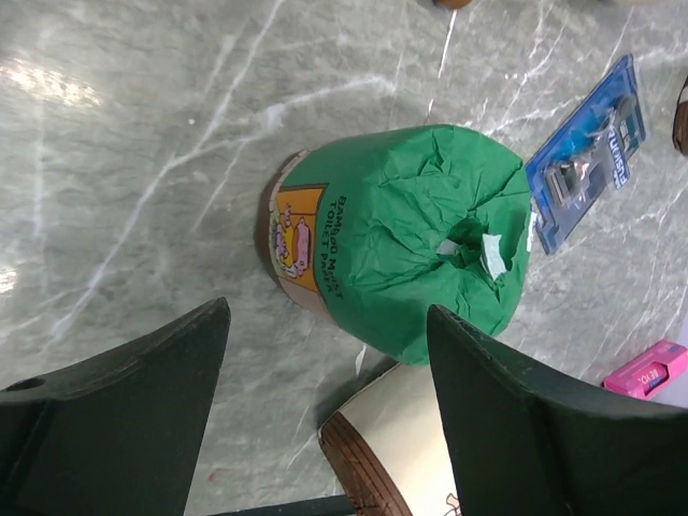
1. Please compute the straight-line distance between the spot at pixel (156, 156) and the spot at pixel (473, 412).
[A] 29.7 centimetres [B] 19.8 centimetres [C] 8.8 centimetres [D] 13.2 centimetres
B
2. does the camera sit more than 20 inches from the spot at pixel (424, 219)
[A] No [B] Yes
A
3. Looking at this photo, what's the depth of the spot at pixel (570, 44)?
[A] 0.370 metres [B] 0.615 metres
A
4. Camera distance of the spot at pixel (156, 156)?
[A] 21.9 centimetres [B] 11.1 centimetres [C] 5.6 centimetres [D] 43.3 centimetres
A
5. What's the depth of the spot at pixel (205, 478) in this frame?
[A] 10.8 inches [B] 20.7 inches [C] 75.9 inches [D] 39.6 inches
A
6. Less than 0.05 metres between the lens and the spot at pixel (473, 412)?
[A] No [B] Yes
A
